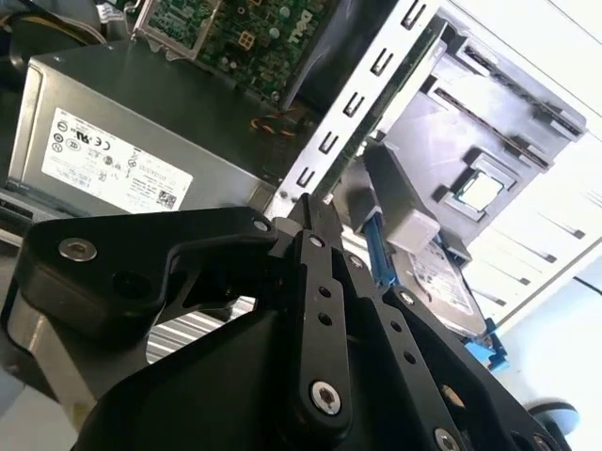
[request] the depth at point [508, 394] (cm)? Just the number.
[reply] 8.7
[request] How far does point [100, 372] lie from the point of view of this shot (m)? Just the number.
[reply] 0.063
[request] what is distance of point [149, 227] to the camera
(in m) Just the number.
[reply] 0.087
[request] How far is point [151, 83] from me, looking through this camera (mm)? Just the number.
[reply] 236
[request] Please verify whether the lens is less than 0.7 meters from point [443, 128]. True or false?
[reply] true
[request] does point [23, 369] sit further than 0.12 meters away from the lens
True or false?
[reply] false
